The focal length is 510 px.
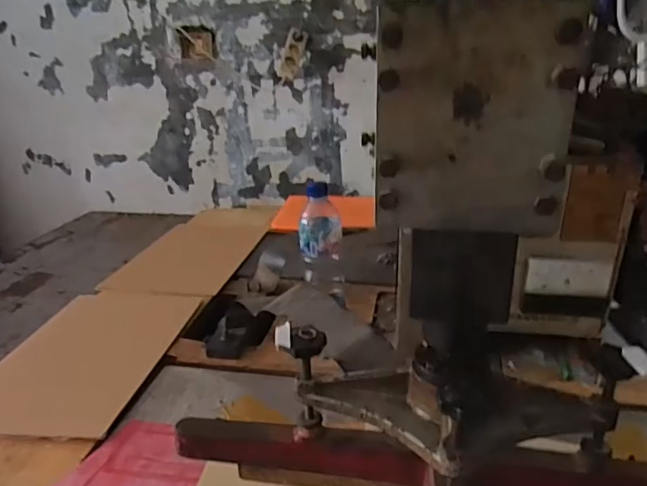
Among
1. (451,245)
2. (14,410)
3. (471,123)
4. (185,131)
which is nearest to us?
(471,123)

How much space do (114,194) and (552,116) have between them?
6.724ft

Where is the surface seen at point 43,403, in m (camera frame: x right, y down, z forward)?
(-0.403, 0.231, 0.741)

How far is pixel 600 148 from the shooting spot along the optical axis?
0.56 metres

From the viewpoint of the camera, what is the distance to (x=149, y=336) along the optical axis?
0.92m

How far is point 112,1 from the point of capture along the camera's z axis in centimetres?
184.1

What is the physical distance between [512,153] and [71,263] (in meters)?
1.05

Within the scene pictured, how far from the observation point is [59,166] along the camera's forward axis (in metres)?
2.12

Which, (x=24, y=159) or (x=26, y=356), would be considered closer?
(x=26, y=356)

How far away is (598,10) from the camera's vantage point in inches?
57.53

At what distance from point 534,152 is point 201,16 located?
172.1cm

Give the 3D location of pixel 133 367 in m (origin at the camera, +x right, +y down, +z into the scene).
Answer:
(-0.323, 0.211, 0.874)

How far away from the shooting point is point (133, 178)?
204.6 cm

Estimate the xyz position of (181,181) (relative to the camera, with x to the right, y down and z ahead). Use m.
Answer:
(-0.552, -0.241, 2.005)

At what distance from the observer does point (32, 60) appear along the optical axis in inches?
78.17

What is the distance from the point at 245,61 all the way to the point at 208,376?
4.441ft

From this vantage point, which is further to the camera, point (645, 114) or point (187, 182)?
point (187, 182)

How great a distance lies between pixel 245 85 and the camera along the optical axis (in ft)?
5.95

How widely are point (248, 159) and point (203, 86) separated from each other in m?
0.30

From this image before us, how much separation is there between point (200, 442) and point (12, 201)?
7.139 feet

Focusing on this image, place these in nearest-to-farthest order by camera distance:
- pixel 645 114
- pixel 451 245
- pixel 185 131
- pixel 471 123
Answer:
pixel 471 123, pixel 451 245, pixel 645 114, pixel 185 131

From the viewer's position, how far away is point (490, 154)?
316 millimetres

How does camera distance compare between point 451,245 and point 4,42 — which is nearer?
point 451,245
